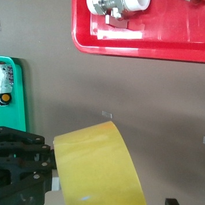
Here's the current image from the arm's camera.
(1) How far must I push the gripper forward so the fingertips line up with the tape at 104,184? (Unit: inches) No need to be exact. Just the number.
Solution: 1
